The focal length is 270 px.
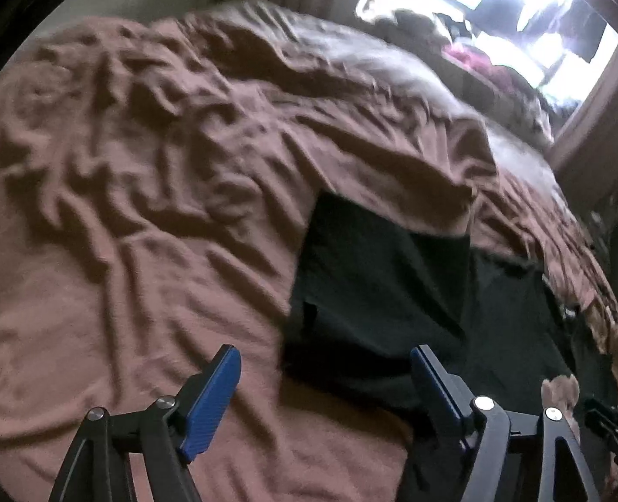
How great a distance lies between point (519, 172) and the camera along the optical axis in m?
0.62

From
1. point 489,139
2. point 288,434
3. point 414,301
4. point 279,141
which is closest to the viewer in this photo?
point 288,434

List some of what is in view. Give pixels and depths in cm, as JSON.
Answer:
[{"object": "bedspread", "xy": [146, 234], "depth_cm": 19.6}]

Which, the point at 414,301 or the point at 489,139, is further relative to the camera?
the point at 489,139

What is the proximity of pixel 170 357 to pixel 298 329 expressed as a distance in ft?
0.31

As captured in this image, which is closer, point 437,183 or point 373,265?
point 373,265

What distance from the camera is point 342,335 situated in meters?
0.18

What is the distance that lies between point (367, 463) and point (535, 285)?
0.35 meters

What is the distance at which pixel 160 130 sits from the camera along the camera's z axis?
24.4 cm

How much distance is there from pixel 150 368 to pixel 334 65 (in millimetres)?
564

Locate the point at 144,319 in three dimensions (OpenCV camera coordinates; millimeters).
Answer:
(-117, 45, 161)

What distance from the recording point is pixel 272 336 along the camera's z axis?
186 mm

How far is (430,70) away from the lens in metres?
0.70

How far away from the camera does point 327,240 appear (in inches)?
9.31

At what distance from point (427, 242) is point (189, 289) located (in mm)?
237

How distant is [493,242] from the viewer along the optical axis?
12.77 inches

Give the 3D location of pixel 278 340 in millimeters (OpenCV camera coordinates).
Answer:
(-23, 63, 185)

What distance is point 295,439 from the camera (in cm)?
14.3
